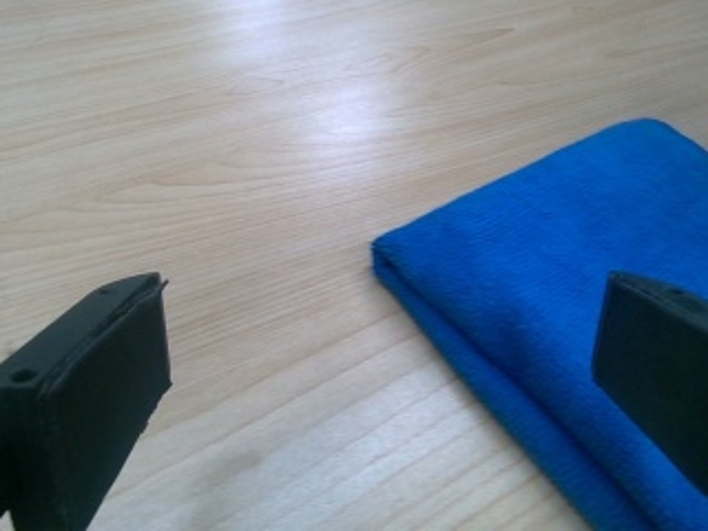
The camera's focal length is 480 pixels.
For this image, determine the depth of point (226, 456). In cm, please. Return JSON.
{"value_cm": 13.4}
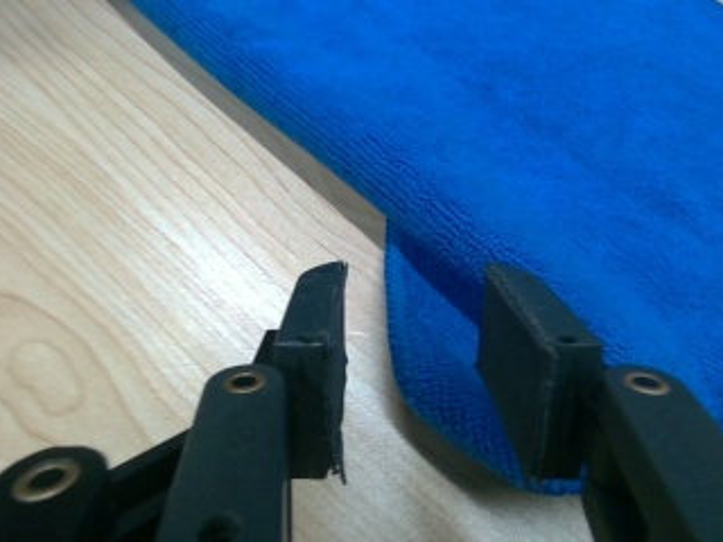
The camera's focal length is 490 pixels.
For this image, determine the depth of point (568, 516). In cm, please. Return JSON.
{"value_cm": 11.3}
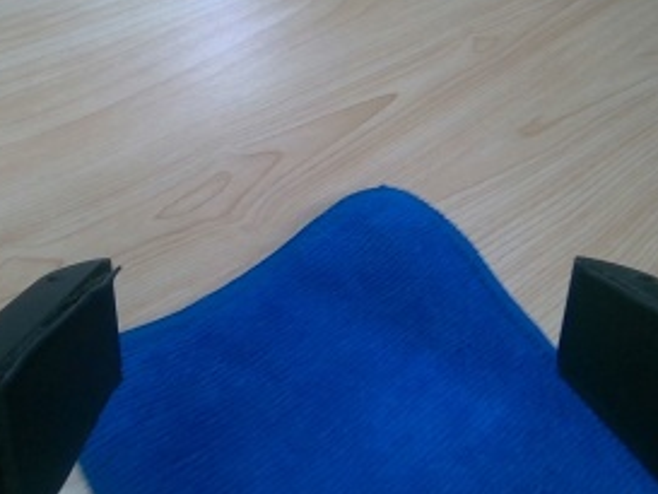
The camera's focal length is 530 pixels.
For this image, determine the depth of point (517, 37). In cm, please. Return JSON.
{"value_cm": 30.5}
